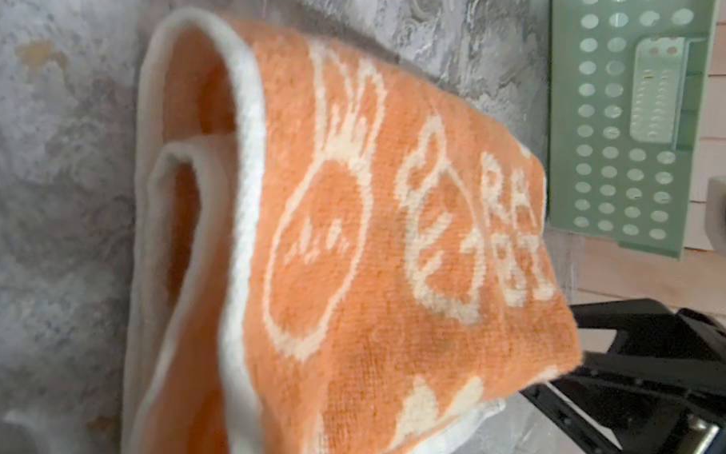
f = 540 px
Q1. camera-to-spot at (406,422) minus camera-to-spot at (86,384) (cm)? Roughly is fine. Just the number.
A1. 6

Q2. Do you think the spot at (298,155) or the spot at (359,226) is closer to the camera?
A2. spot at (298,155)

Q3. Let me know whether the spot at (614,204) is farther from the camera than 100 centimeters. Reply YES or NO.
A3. NO.

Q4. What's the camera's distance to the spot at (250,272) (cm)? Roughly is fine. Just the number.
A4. 10

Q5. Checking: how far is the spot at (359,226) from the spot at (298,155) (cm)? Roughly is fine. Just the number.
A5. 4

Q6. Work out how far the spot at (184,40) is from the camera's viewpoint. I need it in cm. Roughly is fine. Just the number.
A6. 9

